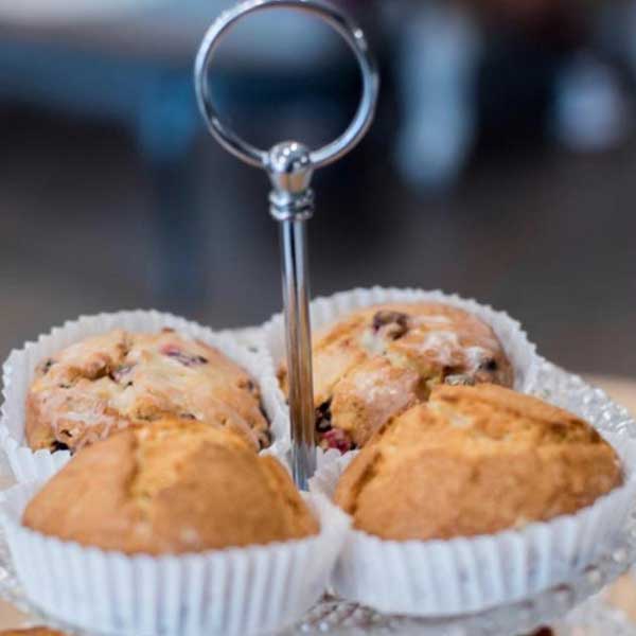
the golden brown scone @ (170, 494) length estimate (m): 0.061
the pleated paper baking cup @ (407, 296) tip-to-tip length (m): 0.080
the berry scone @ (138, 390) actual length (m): 0.062
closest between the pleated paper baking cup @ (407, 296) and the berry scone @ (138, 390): berry scone
